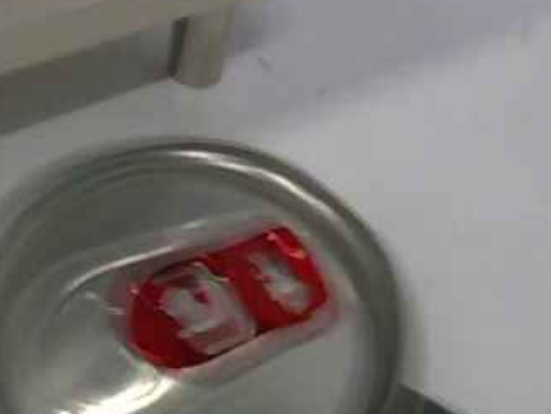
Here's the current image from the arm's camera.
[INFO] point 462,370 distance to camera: 9.2 in
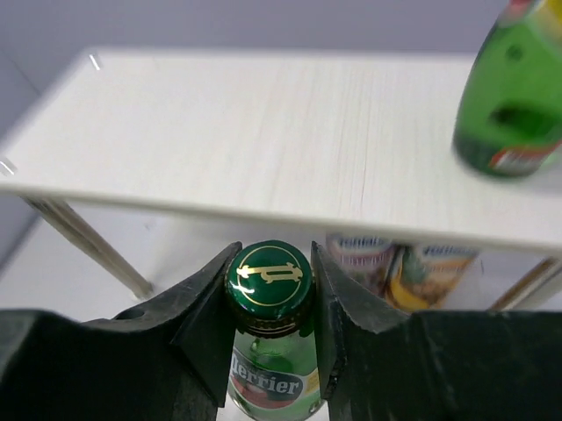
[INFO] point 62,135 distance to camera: 12.0 in
